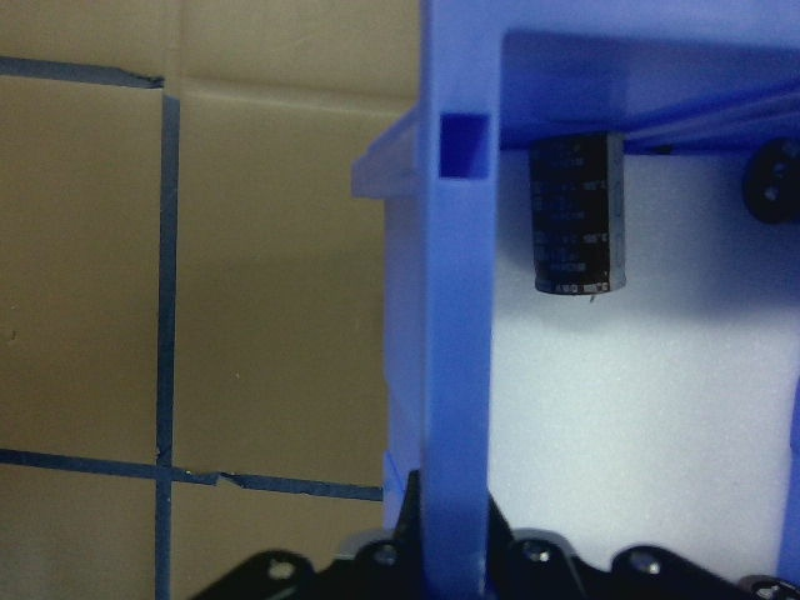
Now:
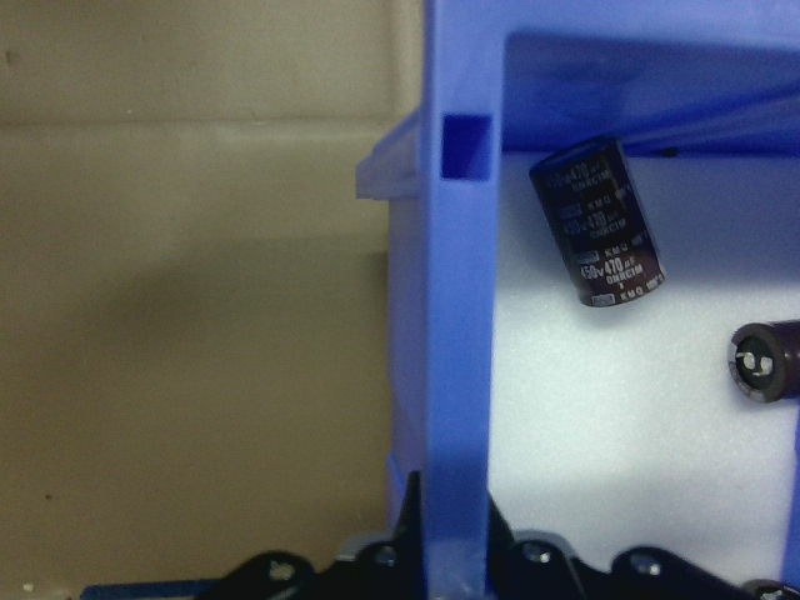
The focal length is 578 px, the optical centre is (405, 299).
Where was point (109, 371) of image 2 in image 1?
out of view
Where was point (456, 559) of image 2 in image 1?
moved
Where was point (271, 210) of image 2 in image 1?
out of view
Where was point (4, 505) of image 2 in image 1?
out of view
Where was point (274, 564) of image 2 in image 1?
on the gripper
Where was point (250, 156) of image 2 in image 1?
out of view
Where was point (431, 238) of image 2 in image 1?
moved
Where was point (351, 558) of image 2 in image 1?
on the gripper
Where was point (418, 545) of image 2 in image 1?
on the gripper
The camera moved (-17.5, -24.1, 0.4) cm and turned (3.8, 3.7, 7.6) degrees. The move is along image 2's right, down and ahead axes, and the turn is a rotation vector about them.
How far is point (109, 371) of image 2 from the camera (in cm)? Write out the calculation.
Match in image 1: out of view, so can't triangulate
Estimated depth: about 29.4 cm
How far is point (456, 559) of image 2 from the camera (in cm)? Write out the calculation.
Match in image 1: it moved, so can't triangulate
Estimated depth: about 11.5 cm
